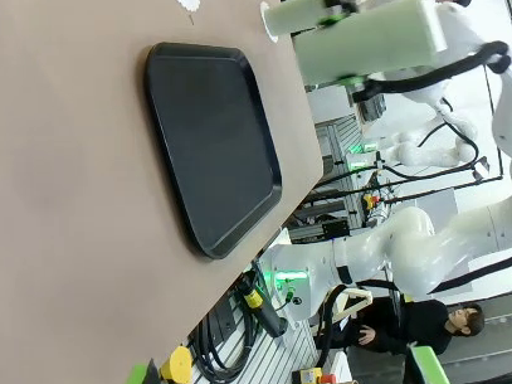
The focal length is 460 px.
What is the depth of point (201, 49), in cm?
59.0
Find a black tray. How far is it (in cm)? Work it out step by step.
Location: (201, 92)
Edges: (187, 44), (244, 235)
Size in the image = √((244 − 187)² + (235 − 44)²) = 199 px
Physical size ≈ 26.7 cm
Distance from the camera = focal length × physical size / size in the image = 460 × 26.7 / 199 = 61.7 cm
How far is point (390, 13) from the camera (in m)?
0.494
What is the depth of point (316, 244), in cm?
104.3
